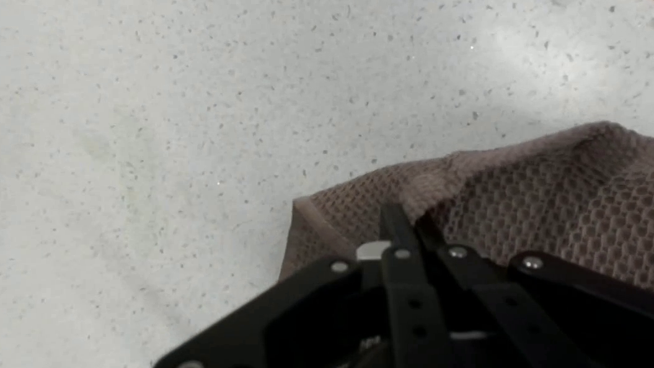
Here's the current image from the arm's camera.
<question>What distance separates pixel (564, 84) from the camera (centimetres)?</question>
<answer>around 19.3 centimetres</answer>
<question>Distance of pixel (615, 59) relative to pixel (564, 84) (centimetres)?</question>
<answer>around 2.0 centimetres</answer>
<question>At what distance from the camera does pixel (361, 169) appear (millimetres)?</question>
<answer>around 227 millimetres</answer>
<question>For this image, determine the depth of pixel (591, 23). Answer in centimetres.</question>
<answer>around 18.9 centimetres</answer>
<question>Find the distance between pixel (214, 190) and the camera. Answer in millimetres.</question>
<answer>around 261 millimetres</answer>
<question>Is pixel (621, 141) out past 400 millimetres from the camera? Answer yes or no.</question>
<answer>no</answer>
